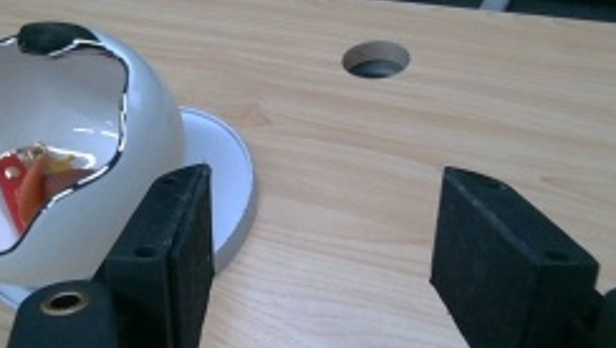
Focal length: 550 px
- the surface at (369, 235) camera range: 298 mm
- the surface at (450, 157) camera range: 334 mm
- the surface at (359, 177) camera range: 330 mm
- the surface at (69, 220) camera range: 220 mm
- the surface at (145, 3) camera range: 520 mm
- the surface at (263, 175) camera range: 340 mm
